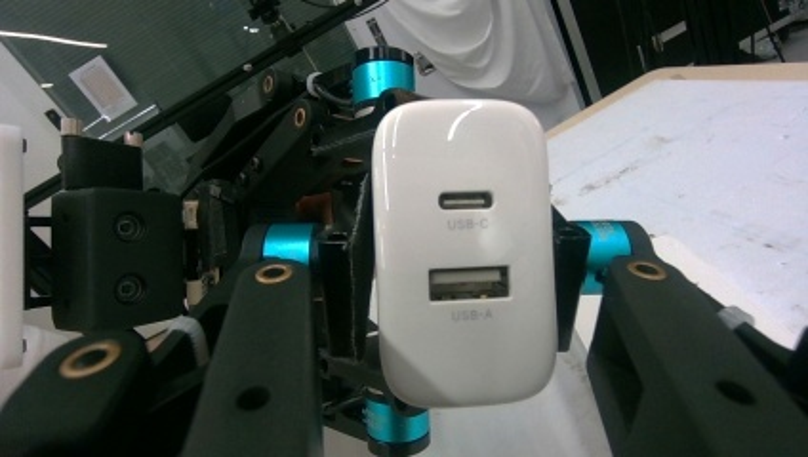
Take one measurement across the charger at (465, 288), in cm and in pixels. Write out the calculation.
Physical size ≈ 5.5 cm
Endpoints: (457, 99), (471, 405)
Apparent size = sqrt((471 - 457)^2 + (405 - 99)^2) = 306 px
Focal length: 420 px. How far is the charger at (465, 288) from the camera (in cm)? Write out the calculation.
Distance from the camera = focal length * physical size / apparent size = 420 * 5.5 / 306 = 7.5 cm
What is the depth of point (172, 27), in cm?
217.6
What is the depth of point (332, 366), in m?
0.088
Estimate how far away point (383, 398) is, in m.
0.090
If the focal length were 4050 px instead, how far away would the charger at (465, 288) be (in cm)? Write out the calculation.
Distance from the camera = focal length * physical size / apparent size = 4050 * 5.5 / 306 = 72.8 cm
